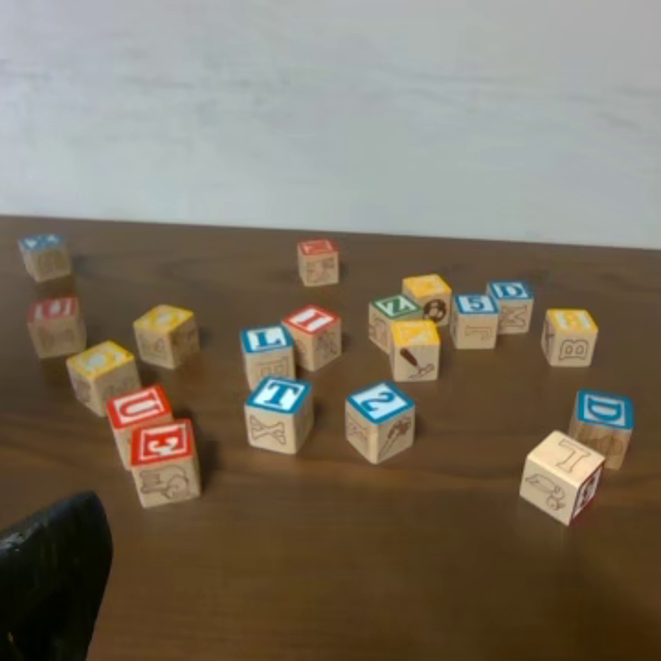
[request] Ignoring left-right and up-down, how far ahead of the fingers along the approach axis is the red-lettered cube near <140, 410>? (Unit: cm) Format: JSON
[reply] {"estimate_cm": 20.5}
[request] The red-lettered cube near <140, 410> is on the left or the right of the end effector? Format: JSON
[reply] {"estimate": "left"}
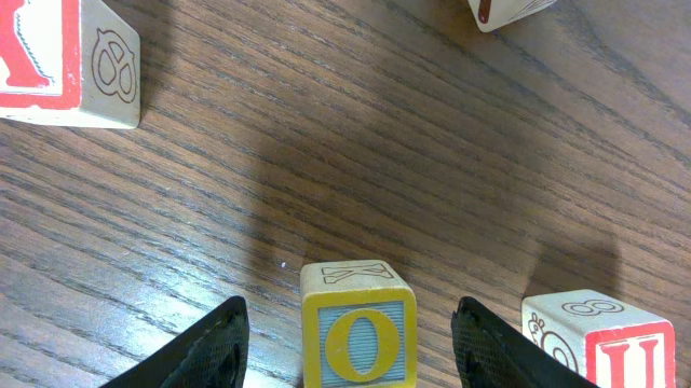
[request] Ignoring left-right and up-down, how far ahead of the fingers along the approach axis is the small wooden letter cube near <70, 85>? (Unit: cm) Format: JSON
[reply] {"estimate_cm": 1.0}
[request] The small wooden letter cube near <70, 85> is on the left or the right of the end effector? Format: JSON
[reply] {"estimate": "left"}
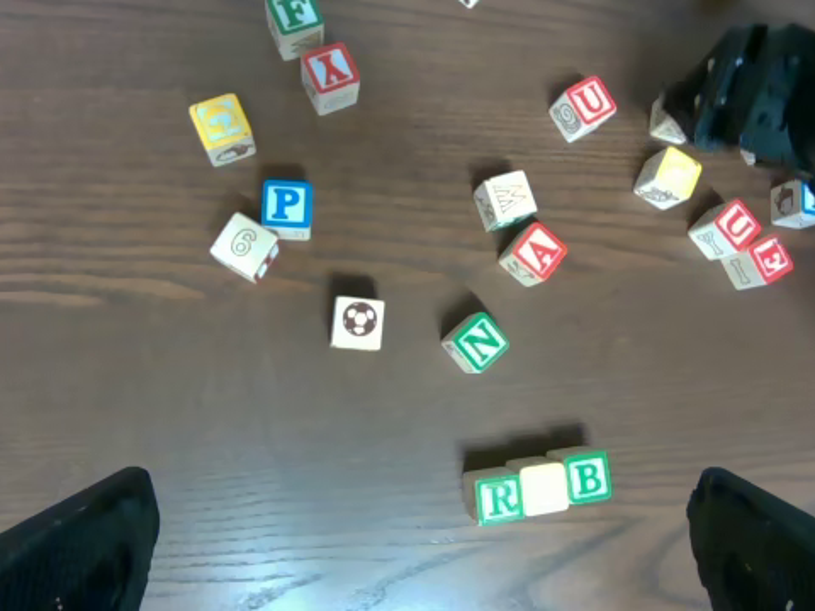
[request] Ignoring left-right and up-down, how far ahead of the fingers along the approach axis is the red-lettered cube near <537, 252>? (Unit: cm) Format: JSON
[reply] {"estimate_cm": 27.5}
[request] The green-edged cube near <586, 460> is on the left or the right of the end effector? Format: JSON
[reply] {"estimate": "right"}
